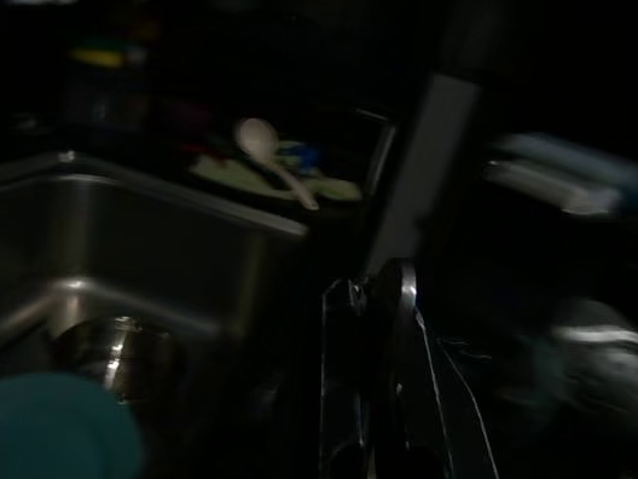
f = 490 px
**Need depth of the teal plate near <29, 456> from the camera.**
44.0 cm.

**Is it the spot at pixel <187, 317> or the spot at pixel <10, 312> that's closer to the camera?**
The spot at pixel <10, 312>.

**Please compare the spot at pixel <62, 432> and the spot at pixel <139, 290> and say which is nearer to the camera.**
The spot at pixel <62, 432>.

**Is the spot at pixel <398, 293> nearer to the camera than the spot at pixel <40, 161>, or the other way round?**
The spot at pixel <398, 293>.

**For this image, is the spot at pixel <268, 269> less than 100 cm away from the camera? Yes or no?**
Yes.

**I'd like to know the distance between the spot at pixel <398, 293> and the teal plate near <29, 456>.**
49.4 cm.

